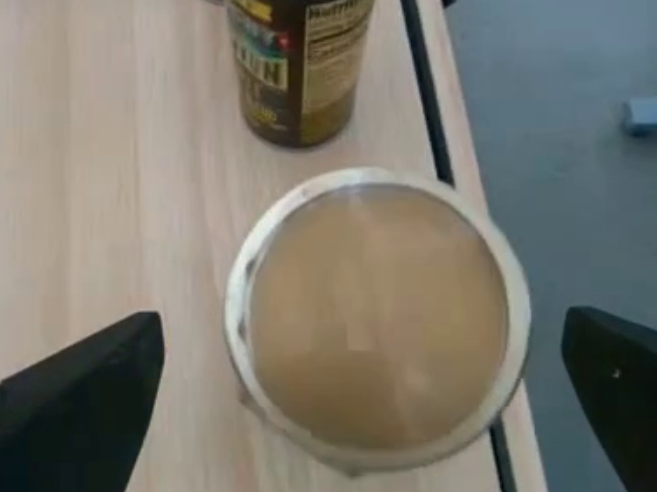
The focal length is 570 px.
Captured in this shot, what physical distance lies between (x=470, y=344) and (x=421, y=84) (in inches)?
7.10

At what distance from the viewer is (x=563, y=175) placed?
1.157 metres

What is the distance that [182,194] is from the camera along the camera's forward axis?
23.1cm

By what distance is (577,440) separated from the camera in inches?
40.03

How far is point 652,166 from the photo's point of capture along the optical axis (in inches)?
46.12

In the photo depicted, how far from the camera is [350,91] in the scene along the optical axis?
222 millimetres

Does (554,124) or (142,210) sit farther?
(554,124)

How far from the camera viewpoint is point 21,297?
0.215m

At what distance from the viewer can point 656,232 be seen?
44.55 inches

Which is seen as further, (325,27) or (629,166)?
(629,166)

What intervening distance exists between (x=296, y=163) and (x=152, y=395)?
14.7cm

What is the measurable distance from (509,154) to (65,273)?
1.073m

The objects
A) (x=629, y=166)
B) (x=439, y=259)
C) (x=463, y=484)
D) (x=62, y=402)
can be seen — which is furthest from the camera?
(x=629, y=166)

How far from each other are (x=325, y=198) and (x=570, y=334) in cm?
5.5

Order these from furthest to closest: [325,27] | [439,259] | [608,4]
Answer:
[608,4]
[325,27]
[439,259]

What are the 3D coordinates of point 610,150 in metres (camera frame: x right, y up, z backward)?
(0.573, 0.194, -1.177)

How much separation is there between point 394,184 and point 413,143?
0.421 feet

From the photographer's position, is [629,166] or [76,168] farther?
[629,166]

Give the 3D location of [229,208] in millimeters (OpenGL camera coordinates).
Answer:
(-40, 15, -230)

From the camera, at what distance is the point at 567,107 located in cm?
120.1

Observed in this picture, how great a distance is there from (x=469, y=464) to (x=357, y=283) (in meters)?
0.123

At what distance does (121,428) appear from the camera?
0.091 meters

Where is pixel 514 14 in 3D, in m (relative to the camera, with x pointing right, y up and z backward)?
(0.407, 0.507, -1.261)
